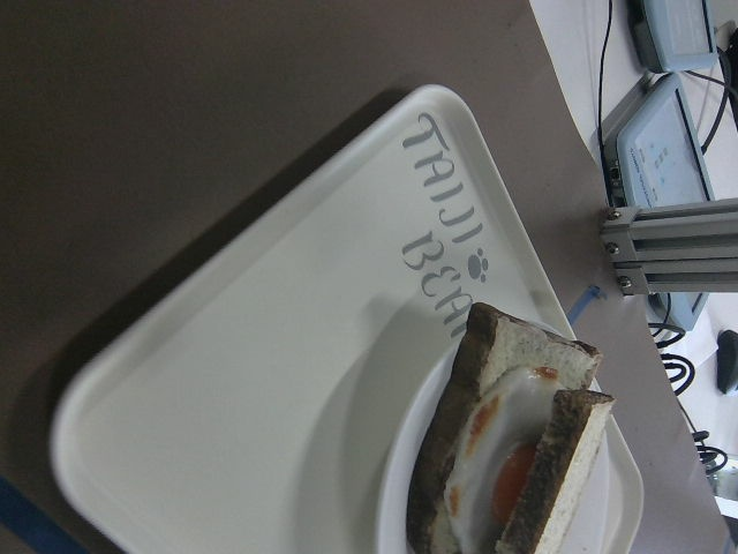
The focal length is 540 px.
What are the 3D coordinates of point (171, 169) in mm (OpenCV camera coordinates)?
(-78, -44, 211)

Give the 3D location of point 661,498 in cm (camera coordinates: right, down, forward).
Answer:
(26.7, 20.0, 49.0)

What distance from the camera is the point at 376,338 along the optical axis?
277 millimetres

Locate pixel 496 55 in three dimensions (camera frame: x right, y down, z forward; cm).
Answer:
(8.1, -14.3, 34.2)

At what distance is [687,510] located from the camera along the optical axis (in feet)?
1.727

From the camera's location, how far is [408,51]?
29.3 centimetres

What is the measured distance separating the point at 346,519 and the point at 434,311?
11.8 cm

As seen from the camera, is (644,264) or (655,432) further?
(655,432)

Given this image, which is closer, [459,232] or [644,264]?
[459,232]

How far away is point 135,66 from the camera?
0.203 meters

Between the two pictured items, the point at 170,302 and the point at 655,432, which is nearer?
the point at 170,302

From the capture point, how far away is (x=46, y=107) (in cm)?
18.5

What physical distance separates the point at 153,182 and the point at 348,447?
5.98 inches

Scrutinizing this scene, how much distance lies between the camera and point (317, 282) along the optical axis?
0.835ft

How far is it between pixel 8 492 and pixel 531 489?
197mm

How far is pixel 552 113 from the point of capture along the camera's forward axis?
1.265 ft

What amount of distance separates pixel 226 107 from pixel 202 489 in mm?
158

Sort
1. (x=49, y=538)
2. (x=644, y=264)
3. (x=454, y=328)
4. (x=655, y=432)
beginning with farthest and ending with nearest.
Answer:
(x=655, y=432)
(x=644, y=264)
(x=454, y=328)
(x=49, y=538)

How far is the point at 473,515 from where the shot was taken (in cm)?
24.7

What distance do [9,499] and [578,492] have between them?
8.62 inches

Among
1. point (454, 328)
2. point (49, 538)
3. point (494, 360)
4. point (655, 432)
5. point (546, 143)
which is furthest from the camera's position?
point (655, 432)

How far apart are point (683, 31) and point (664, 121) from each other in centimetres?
15.4

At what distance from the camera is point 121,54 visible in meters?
0.200
